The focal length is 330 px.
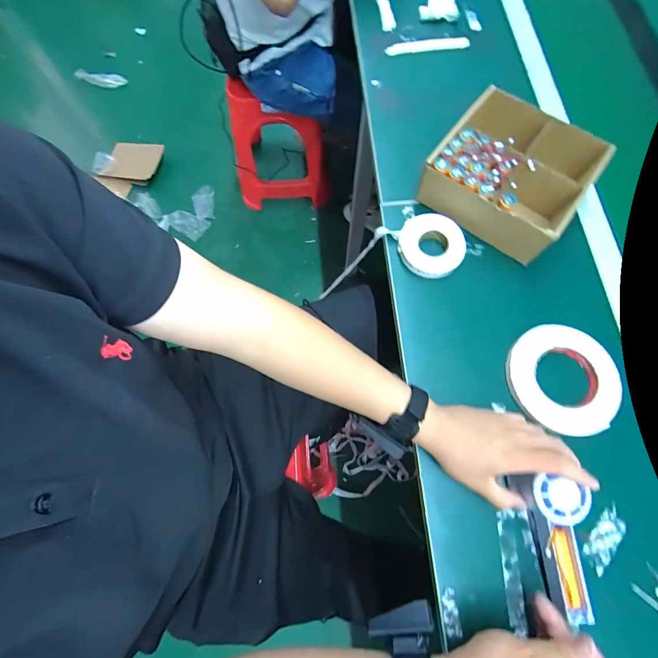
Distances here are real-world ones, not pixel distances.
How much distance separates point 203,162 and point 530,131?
4.950 ft

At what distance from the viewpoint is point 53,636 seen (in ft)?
0.609

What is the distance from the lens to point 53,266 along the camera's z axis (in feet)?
0.621

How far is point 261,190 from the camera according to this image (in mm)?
1270

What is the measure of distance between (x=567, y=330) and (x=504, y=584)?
0.307m

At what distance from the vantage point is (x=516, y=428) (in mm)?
365

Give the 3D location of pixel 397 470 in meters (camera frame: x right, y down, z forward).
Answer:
(0.215, 0.443, 1.045)

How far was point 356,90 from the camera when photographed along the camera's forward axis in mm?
945

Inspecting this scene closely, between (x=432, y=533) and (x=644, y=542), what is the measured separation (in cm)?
23.3

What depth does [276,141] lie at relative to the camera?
1.314 meters

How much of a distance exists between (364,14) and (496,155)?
0.430 meters

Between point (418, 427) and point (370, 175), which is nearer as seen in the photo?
point (418, 427)

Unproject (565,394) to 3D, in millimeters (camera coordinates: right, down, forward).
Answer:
(290, 80, 408)

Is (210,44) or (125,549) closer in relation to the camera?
(125,549)

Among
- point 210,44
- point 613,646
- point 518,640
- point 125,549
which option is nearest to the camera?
point 125,549

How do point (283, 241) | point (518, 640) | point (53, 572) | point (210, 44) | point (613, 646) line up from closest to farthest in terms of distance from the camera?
point (53, 572), point (518, 640), point (613, 646), point (210, 44), point (283, 241)

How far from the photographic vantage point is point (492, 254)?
1.581ft

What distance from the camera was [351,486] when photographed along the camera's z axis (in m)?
1.045

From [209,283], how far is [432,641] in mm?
440

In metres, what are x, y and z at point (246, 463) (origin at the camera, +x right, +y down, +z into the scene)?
(-0.109, 0.178, 0.442)

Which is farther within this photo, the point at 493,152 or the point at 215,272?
the point at 493,152

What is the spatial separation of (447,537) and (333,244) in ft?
3.871

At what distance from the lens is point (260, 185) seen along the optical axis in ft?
4.110
